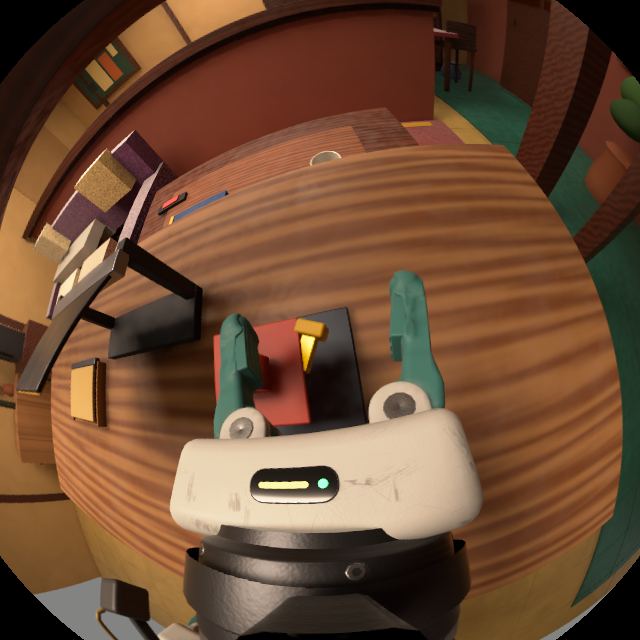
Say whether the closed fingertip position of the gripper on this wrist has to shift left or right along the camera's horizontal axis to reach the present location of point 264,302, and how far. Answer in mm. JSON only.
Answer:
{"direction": "left", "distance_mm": 59}

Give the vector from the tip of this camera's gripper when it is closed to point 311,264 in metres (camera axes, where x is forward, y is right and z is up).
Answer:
(0.131, -0.008, 0.054)

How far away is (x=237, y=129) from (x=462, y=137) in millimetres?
1728

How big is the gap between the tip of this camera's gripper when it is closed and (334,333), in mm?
97

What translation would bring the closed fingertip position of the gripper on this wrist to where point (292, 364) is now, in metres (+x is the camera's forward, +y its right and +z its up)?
(0.028, -0.017, -0.034)

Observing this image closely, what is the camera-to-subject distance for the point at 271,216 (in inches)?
11.47

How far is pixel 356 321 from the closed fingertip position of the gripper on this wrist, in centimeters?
10.7

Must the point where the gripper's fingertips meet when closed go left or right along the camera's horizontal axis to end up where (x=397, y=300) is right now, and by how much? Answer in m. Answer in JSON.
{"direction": "right", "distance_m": 0.033}

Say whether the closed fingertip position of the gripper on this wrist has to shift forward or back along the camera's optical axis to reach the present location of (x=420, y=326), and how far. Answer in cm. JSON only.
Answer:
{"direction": "back", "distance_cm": 3.9}

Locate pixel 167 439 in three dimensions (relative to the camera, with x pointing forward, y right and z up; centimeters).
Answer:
(23.4, -19.3, -15.1)

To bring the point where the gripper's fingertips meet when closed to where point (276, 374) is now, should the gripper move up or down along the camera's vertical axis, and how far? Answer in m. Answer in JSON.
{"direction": "down", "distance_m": 0.041}

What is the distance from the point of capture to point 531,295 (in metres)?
0.184

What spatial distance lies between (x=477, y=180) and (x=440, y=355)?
0.249m

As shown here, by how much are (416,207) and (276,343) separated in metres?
0.223

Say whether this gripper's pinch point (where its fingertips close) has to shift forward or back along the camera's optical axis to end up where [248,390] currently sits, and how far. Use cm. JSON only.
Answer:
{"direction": "back", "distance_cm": 2.8}

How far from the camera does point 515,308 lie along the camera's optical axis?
0.186m

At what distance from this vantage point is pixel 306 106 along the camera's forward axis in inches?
49.24

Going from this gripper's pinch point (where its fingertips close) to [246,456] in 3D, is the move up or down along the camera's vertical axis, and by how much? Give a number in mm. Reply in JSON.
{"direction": "down", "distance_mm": 37}

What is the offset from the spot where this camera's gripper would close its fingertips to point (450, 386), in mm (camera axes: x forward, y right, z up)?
(62, 116, -65)

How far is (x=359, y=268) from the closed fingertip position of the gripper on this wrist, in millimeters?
131
